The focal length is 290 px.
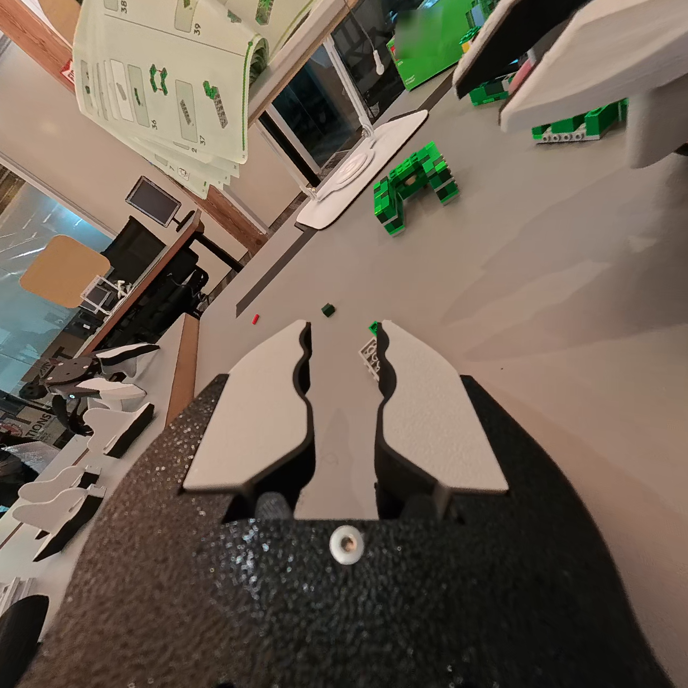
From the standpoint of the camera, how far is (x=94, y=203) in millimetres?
2923

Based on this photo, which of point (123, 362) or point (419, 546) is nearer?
point (419, 546)

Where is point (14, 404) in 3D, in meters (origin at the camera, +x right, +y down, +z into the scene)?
(-2.940, 0.543, 2.578)

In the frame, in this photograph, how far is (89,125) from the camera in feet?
8.63

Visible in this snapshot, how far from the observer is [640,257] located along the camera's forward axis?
0.14 metres

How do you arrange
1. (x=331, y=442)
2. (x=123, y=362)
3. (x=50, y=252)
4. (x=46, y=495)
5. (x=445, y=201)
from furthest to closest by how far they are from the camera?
(x=50, y=252), (x=123, y=362), (x=46, y=495), (x=445, y=201), (x=331, y=442)

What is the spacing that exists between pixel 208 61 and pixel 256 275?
0.904 feet

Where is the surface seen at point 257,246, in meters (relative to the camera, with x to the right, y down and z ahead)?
(-0.722, -0.818, 2.419)

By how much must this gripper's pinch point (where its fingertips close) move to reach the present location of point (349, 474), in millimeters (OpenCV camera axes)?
(3, 87, 29)

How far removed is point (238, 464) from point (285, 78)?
46.9cm

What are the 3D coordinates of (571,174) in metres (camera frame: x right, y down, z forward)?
(0.149, -0.111, 0.189)

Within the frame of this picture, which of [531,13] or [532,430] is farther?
[532,430]

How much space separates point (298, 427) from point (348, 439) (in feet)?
0.39

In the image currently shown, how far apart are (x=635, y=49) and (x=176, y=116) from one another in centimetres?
42.5

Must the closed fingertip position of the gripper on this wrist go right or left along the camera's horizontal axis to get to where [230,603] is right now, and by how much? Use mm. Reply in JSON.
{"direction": "left", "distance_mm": 18}

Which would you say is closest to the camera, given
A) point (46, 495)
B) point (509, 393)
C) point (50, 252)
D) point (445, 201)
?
point (509, 393)

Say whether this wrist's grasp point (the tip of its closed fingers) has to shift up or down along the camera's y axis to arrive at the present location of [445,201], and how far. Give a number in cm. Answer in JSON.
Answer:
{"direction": "up", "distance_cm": 11.9}

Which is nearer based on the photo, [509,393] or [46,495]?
[509,393]

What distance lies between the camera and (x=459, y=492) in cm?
6.2

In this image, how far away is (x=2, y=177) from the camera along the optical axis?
2678mm

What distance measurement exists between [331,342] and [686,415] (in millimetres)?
205

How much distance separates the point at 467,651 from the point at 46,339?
4.91 meters

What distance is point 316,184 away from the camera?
1.50m

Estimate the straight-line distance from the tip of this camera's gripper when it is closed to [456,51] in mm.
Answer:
539

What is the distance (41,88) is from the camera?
2.43m

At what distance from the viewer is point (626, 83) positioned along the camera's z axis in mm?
72

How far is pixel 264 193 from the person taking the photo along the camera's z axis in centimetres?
348.1
